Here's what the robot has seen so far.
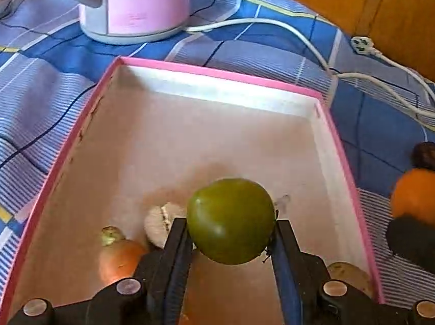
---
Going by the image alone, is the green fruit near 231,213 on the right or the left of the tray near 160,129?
Right.
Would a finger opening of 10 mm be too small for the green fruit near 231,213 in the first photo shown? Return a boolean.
True
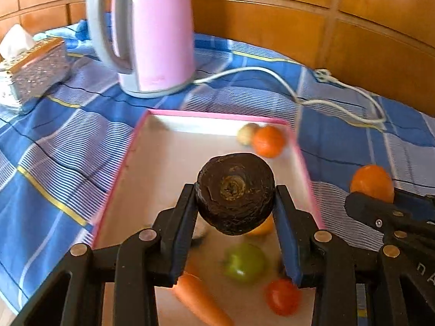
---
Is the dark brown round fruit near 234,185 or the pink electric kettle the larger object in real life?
The pink electric kettle.
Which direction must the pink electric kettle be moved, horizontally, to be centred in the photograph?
Right.
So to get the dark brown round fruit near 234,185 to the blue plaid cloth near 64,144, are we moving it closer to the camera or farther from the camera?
Farther.
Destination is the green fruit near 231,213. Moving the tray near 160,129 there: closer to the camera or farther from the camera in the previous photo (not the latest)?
Closer.
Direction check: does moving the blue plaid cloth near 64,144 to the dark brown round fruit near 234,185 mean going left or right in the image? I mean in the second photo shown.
Right.
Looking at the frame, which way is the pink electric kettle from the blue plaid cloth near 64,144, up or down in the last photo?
Up.
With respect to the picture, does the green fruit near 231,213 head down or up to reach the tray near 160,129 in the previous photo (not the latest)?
Up.
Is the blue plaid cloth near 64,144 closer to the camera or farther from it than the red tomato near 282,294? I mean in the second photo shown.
Farther.
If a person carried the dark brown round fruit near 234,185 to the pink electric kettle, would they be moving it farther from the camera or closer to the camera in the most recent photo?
Farther.
